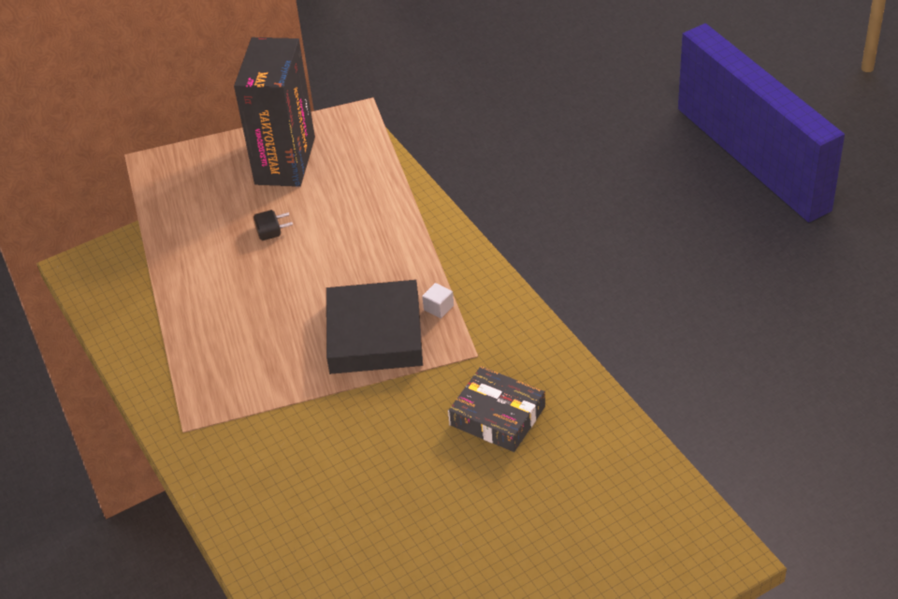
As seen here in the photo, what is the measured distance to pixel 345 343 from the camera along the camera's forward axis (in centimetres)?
177.1

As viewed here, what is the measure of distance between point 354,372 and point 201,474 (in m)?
0.216

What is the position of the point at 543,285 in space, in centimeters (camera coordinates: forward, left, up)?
(306.2, -19.0, 2.7)

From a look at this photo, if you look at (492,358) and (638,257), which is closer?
(492,358)

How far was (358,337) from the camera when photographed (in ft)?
5.825

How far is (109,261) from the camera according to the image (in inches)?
76.17

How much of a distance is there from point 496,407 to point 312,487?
0.222 meters

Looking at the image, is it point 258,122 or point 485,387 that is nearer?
point 485,387

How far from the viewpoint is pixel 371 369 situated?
5.822 ft

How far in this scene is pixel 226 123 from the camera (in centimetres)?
231.1

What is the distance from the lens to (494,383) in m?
1.717

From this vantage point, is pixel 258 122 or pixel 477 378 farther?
pixel 258 122

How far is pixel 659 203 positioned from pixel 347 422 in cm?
162.0

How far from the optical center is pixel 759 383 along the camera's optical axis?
2.852m

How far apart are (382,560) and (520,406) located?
236mm

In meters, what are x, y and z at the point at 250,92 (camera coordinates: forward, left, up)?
(1.899, 0.249, 0.260)

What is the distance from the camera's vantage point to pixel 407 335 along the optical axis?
1.773 m

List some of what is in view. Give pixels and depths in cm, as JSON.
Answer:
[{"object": "block", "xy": [438, 300], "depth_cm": 181.2}]
